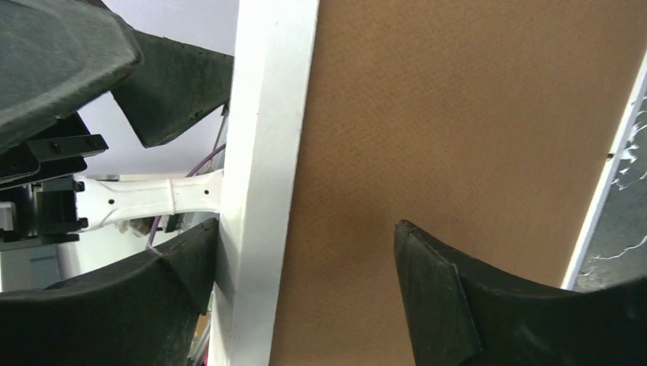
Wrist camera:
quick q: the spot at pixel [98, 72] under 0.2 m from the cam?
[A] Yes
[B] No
A

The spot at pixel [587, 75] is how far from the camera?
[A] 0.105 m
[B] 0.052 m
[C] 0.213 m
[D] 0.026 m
C

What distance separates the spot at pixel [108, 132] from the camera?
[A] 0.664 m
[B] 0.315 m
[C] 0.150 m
A

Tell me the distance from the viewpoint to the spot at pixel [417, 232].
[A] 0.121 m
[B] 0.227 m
A

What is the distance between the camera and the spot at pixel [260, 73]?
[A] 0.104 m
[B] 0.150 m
A

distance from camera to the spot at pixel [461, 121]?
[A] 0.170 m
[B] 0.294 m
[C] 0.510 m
A

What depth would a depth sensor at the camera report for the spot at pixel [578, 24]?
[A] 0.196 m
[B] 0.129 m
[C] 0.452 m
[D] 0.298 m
A

